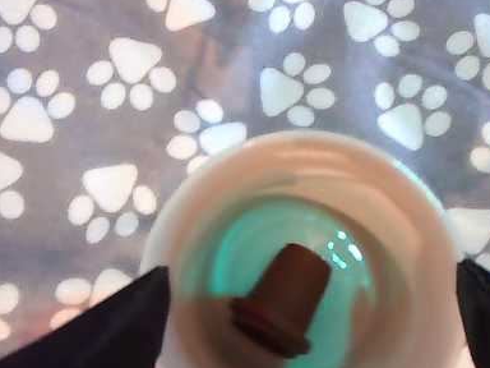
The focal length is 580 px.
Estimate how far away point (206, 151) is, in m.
0.228
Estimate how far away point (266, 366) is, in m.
0.185
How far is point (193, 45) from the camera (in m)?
0.238
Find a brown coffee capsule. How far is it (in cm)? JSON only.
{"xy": [281, 298], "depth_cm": 18.9}
